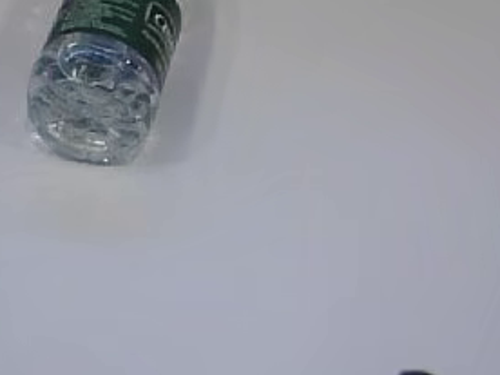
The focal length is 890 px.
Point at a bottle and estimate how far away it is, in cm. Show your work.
Position in the image: (100, 67)
Opposite edges: (61, 7), (175, 41)
Size in pixels = sqrt((175 - 61)**2 + (41 - 7)**2) = 119 px
True size ~ 5.7 cm
Depth = focal length * true size / size in pixels = 890 * 5.7 / 119 = 42.6 cm
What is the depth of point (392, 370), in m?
0.368
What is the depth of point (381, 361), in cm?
37.0
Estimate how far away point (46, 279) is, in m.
0.387
